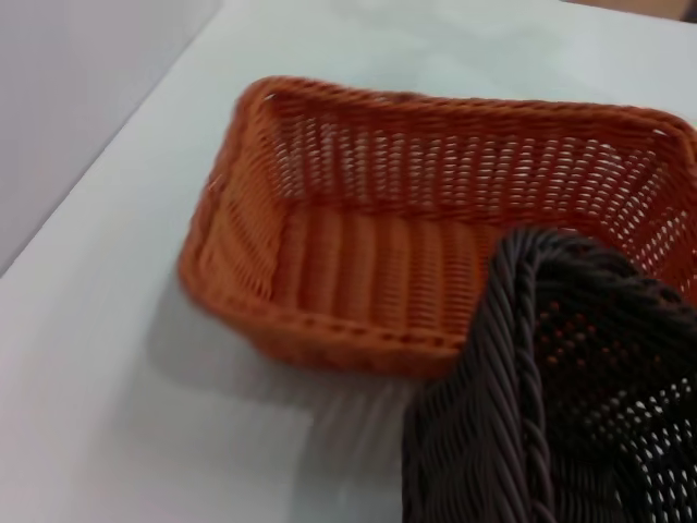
- viewer distance to pixel (194, 326): 17.8 inches
- estimated depth of pixel (368, 280): 18.5 inches
- d(pixel (368, 280), pixel (276, 209)): 3.7 inches
- pixel (194, 326) → pixel (97, 216) length: 5.3 inches
